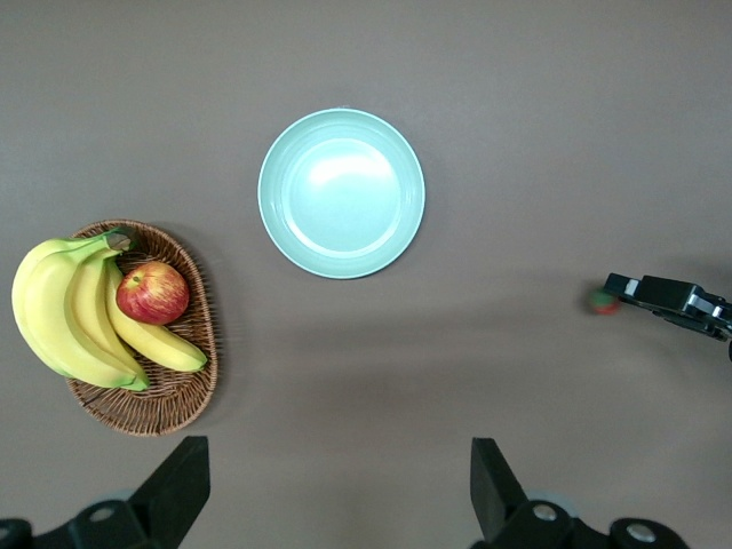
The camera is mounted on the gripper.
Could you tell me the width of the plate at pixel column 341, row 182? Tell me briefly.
About 19.7 cm across.
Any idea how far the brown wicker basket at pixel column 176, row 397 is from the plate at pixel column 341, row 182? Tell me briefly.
About 35.7 cm apart.
